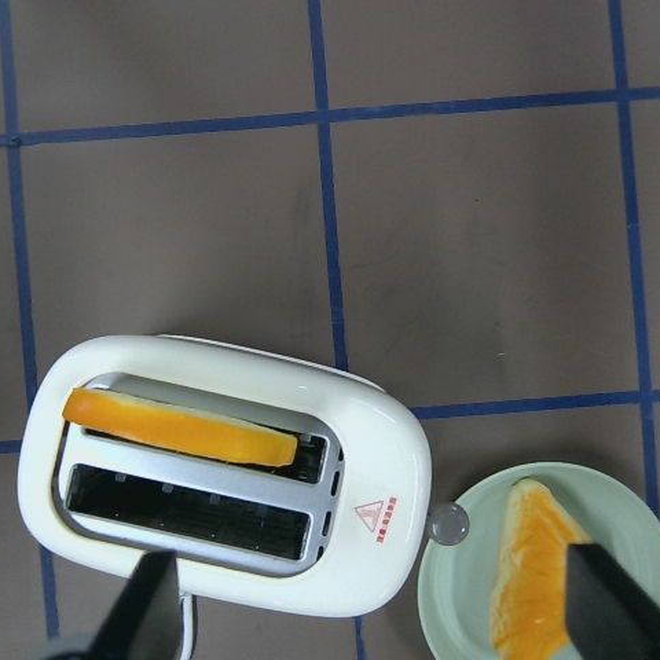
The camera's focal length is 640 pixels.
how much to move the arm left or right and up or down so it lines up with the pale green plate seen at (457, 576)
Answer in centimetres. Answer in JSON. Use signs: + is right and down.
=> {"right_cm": 9.5, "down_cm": 17.4}
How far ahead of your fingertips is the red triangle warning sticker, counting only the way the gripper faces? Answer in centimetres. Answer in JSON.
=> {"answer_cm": 17.5}
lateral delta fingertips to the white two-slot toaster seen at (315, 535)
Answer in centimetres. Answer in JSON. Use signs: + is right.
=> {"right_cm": -1.5}
